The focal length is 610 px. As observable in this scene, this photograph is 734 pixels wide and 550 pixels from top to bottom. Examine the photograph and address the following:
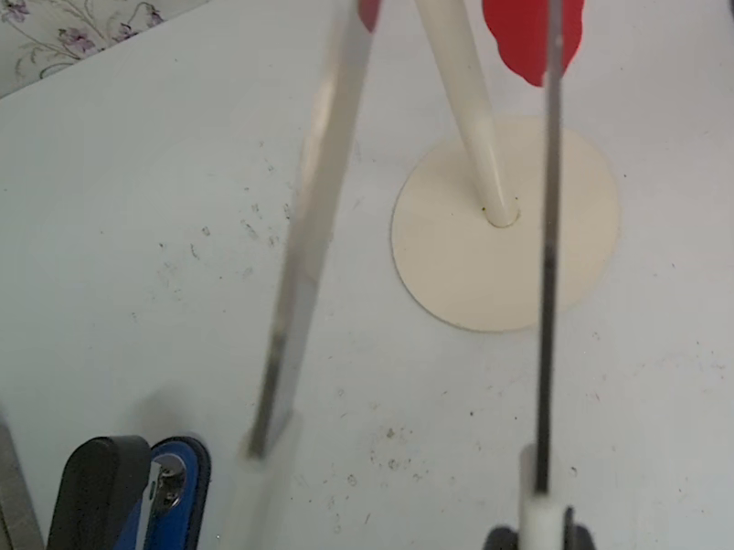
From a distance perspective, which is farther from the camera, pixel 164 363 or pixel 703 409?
pixel 164 363

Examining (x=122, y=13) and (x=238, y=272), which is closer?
(x=238, y=272)

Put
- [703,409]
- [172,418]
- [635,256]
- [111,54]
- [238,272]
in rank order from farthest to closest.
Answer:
[111,54], [238,272], [172,418], [635,256], [703,409]

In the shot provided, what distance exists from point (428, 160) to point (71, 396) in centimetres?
24.4

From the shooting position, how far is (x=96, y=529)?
0.32 m

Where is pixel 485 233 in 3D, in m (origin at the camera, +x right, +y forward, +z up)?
(0.072, 0.365, 0.024)

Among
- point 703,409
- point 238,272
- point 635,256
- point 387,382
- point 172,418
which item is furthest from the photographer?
point 238,272

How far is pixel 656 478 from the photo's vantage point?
0.28 metres

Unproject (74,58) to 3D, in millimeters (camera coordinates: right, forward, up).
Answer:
(-237, 602, 178)

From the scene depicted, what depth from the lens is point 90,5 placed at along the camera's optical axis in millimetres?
572

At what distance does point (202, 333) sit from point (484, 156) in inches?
8.15

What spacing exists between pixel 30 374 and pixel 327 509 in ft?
0.71

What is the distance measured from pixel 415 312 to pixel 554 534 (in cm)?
27.7

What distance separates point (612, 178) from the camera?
0.35 metres

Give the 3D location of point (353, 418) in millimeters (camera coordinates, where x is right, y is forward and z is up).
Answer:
(-3, 354, -71)

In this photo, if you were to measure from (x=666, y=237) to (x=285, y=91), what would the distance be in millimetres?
296

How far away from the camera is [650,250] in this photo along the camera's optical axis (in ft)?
1.05

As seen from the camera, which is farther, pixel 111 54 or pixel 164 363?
pixel 111 54

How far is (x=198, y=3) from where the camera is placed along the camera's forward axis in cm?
58.9

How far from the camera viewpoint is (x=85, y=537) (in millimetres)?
323

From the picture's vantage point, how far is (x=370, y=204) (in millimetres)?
409

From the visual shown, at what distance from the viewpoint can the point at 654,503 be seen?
0.899 feet

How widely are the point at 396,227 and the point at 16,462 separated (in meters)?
0.24
